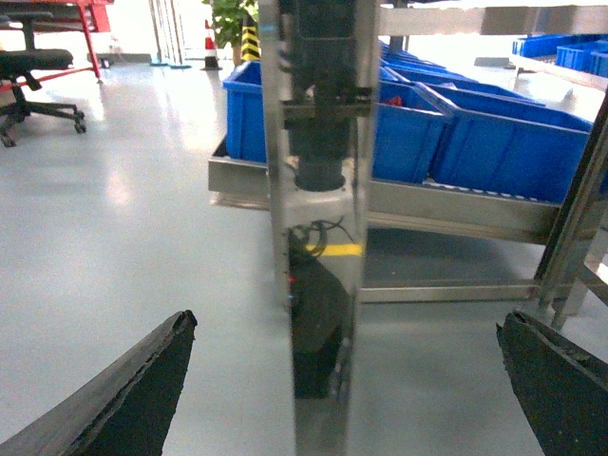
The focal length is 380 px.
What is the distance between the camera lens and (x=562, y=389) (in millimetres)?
78

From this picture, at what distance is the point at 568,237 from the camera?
814 millimetres

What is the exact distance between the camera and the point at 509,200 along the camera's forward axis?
84.8 cm

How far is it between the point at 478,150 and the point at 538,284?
36.3 cm

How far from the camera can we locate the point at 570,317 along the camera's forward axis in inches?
36.83

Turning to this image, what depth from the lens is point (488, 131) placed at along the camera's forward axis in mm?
815

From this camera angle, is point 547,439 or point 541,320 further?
point 541,320

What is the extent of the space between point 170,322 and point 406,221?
0.824 metres

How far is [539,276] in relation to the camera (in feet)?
2.991

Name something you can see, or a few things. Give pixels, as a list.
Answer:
- rack post (318, 238)

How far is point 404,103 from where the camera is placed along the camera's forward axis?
41.83 inches

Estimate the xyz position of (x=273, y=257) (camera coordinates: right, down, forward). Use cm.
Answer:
(-11.1, 6.2, 115.1)

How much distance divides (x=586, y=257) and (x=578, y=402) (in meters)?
0.876

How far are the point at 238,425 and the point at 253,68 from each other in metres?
0.845

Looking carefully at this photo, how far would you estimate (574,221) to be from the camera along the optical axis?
0.797 metres

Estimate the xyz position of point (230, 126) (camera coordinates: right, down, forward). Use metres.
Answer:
(-0.172, -0.240, 0.817)

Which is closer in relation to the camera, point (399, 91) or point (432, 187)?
point (432, 187)
